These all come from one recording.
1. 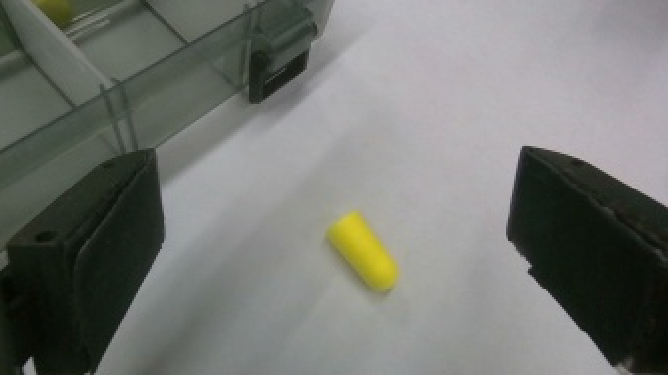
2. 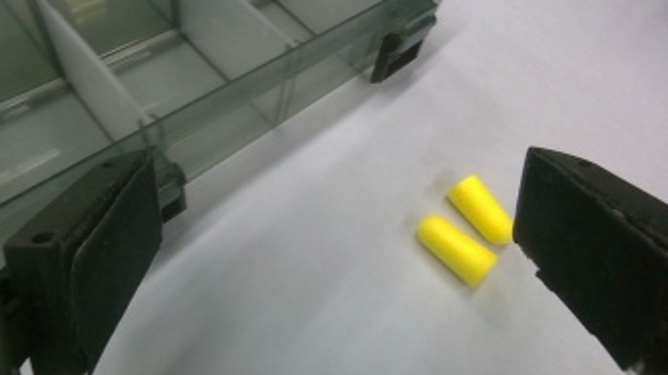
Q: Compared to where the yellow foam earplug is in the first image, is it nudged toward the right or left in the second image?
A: right
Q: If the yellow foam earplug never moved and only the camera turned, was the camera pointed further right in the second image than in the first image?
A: no
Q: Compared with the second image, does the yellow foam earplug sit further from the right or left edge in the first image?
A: right
